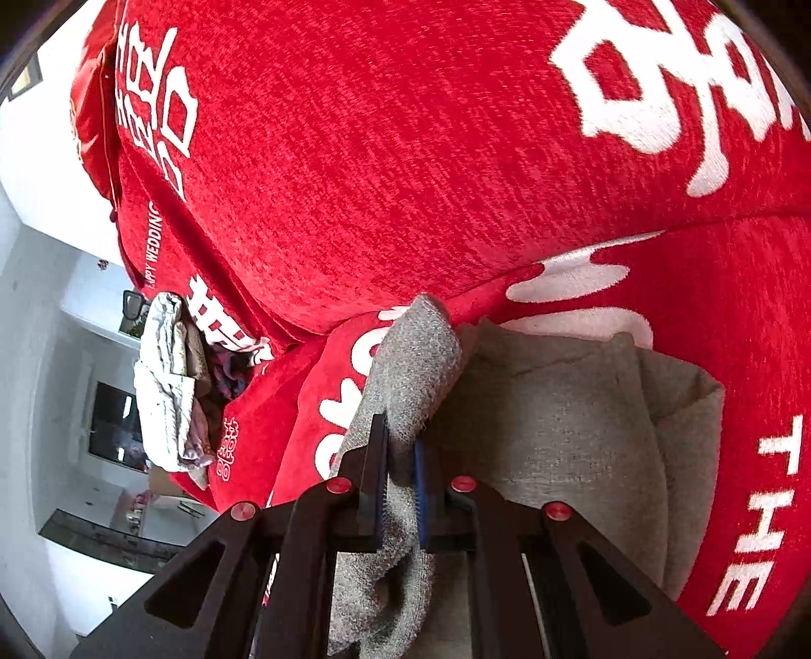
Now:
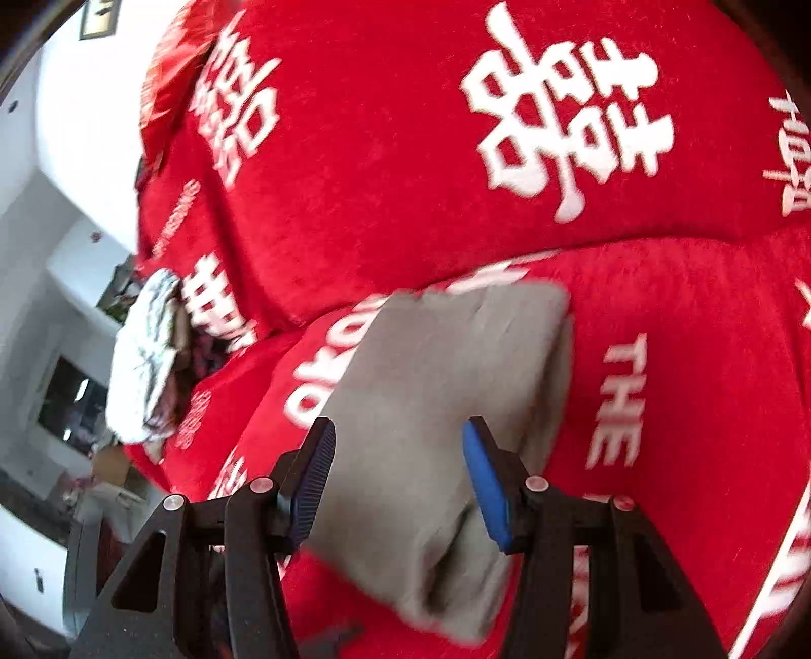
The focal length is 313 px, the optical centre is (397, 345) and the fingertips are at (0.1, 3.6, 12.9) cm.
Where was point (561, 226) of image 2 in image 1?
[691, 202]
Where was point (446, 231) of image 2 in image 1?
[502, 217]
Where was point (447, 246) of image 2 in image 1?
[504, 237]
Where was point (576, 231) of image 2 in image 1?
[704, 210]
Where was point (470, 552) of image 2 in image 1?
out of view
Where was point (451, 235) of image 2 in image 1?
[510, 221]
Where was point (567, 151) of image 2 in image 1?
[709, 81]
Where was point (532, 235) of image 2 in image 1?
[645, 216]
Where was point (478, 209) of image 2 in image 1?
[559, 178]
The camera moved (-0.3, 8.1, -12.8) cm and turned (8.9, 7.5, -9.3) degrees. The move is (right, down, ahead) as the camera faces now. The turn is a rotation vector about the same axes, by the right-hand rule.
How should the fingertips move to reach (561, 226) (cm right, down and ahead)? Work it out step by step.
Same point in image 1: (691, 202)
Lens distortion: large, but it mostly cancels out here
With the camera's turn undone = (691, 202) rotated by (-8.9, -7.5, 9.3) degrees = (624, 307)
Shift in y = 307 - 226 = 81 px
Pixels from centre = 307 - 345 = -38 px
Depth = (focal length * move down - pixels from centre * move ahead) / shift = (313 * 8.1 - (-38) * (-12.8)) / 81 = (2535.3 - 486.4) / 81 = 2048.9 / 81 = 25.3 cm
Right of the camera ~ 15.6 cm
Down from the camera ~ -11.4 cm
Offset = (right, down, depth) - fingertips = (15.6, -11.4, 25.3) - (0.1, 3.6, 12.9) = (15.5, -15.0, 12.4) cm
Between the fingers? no
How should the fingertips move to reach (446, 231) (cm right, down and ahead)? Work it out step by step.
Same point in image 1: (502, 217)
Lens distortion: large, but it mostly cancels out here
With the camera's turn undone = (502, 217) rotated by (-8.9, -7.5, 9.3) degrees = (468, 288)
Shift in y = 288 - 231 = 57 px
Pixels from centre = 288 - 345 = -57 px
Depth = (focal length * move down - pixels from centre * move ahead) / shift = (313 * 8.1 - (-57) * (-12.8)) / 57 = (2535.3 - 729.6) / 57 = 1805.7 / 57 = 31.7 cm
Right of the camera ~ 5.3 cm
Down from the camera ~ -12.3 cm
Offset = (right, down, depth) - fingertips = (5.3, -12.3, 31.7) - (0.1, 3.6, 12.9) = (5.2, -15.9, 18.8) cm
Between the fingers? no
